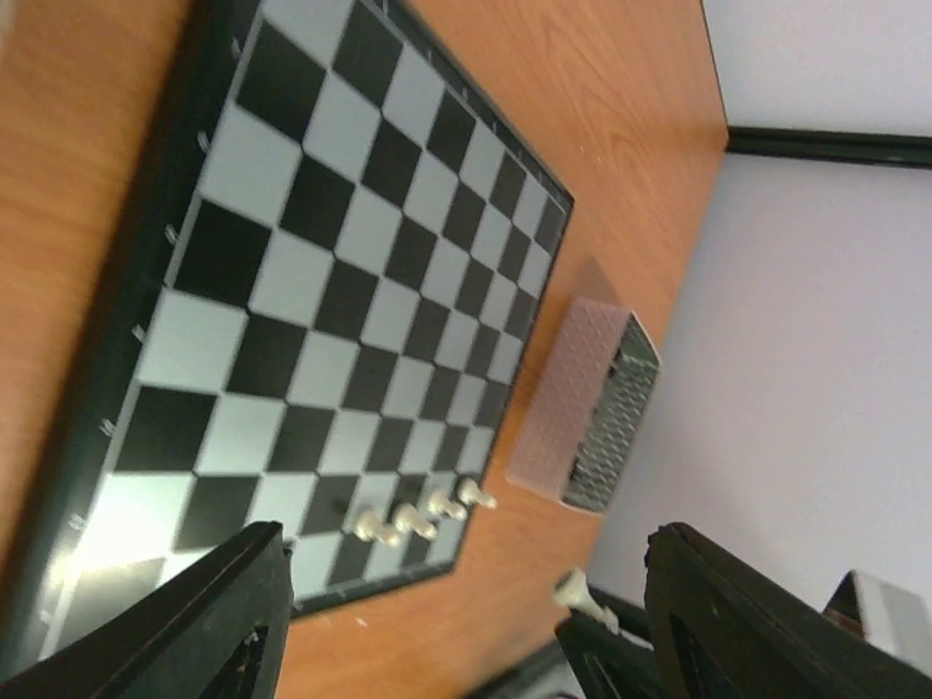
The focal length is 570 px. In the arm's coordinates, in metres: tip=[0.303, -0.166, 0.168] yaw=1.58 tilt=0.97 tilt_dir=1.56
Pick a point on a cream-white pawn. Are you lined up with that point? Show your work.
Cream-white pawn: at (471, 494)
Going straight down, the gripper lands at: (55, 341)
Error right in the picture ~ 0.189 m
Error up in the picture ~ -0.180 m
Picture right, in the arm's axes = (cos(yaw), sin(yaw)) = (cos(1.58), sin(1.58)) = (-0.009, 1.000)
Picture up, in the arm's axes = (-sin(yaw), cos(yaw)) = (-1.000, -0.009)
Move = error right * picture right + error up * picture up = 0.189 * (-0.009, 1.000) + (-0.180) * (-1.000, -0.009) = (0.178, 0.191) m
New position = tip + move = (0.303, -0.166) + (0.178, 0.191) = (0.481, 0.025) m
Distance to move = sqrt(0.178**2 + 0.191**2) = 0.261 m
Lined up (within 0.02 m)? 0.261 >= 0.02, so no
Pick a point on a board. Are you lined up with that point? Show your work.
Board: at (341, 232)
Going straight down, the gripper lands at: (55, 341)
Error right in the picture ~ 0.107 m
Error up in the picture ~ 0.014 m
Picture right, in the arm's axes = (cos(yaw), sin(yaw)) = (cos(1.58), sin(1.58)) = (-0.009, 1.000)
Picture up, in the arm's axes = (-sin(yaw), cos(yaw)) = (-1.000, -0.009)
Move = error right * picture right + error up * picture up = 0.107 * (-0.009, 1.000) + 0.014 * (-1.000, -0.009) = (-0.015, 0.107) m
New position = tip + move = (0.303, -0.166) + (-0.015, 0.107) = (0.288, -0.059) m
Distance to move = sqrt((-0.015)**2 + 0.107**2) = 0.108 m
Lined up (within 0.02 m)? 0.108 >= 0.02, so no
